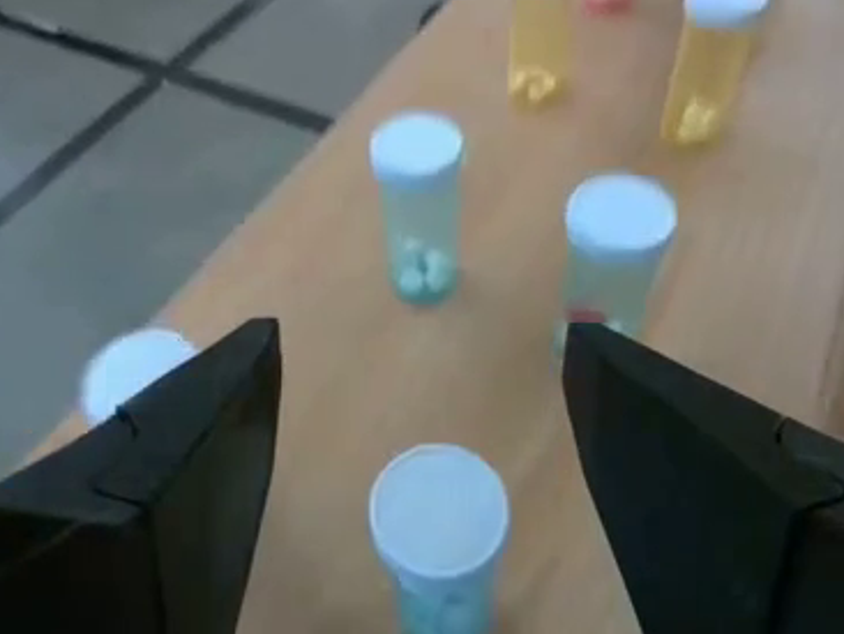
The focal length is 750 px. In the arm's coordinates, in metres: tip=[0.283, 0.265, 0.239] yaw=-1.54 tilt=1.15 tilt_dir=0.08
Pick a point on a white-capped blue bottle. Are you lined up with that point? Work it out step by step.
White-capped blue bottle: pixel (436, 533)
Spot straight below the gripper: (451, 530)
Offset right in the picture: about -0.003 m
Offset up in the picture: about 0.000 m
Picture right, in the arm's axes = (cos(yaw), sin(yaw)) = (cos(-1.54), sin(-1.54)) = (0.031, -1.000)
Picture up, in the arm's axes = (-sin(yaw), cos(yaw)) = (1.000, 0.031)
Move = offset right * picture right + offset up * picture up = -0.003 * (0.031, -1.000) + 0.000 * (1.000, 0.031) = (0.000, 0.003) m
Target = tip + move = (0.283, 0.265) + (0.000, 0.003) = (0.283, 0.268) m
Length of the move = sqrt(0.000^2 + 0.003^2) = 0.003 m
Lined up (within 0.02 m)? 0.003 < 0.02, so yes
